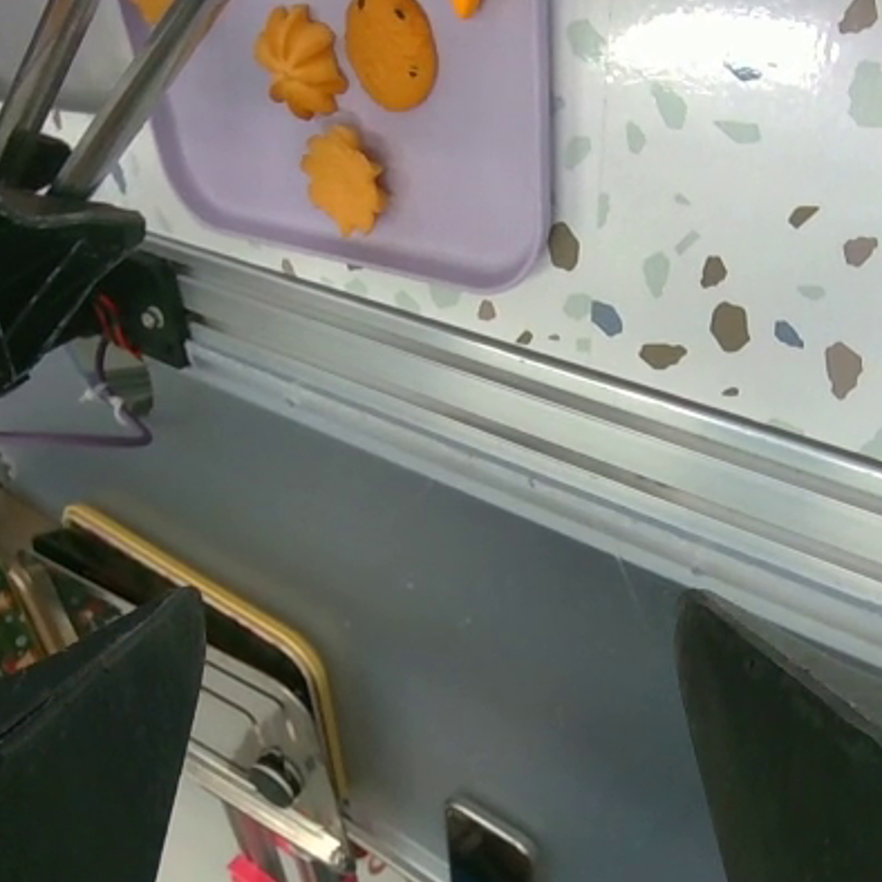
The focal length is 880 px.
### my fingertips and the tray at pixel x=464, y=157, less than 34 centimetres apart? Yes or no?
yes

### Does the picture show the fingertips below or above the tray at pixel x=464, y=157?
below

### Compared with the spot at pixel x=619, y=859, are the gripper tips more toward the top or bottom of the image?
top

